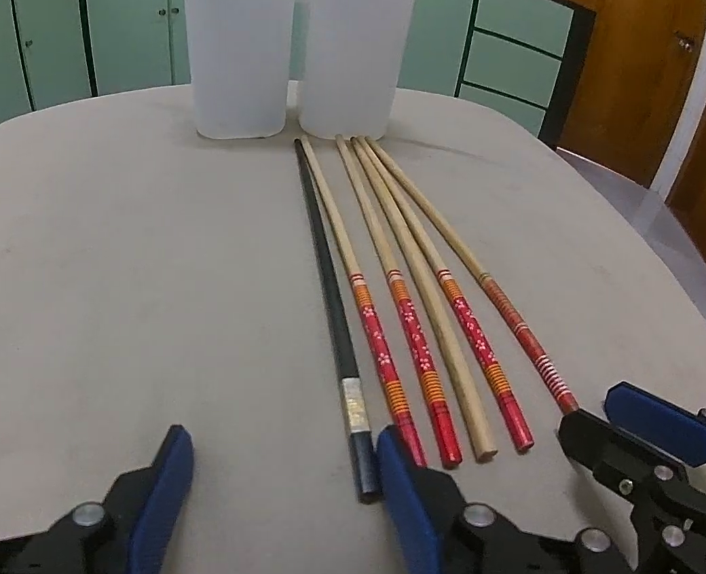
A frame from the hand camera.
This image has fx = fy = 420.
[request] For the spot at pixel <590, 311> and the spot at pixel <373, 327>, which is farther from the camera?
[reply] the spot at pixel <590, 311>
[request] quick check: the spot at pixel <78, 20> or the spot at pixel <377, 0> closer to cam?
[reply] the spot at pixel <377, 0>
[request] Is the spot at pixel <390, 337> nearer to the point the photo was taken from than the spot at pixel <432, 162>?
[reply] yep
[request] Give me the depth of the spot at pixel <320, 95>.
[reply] ~27.1 cm
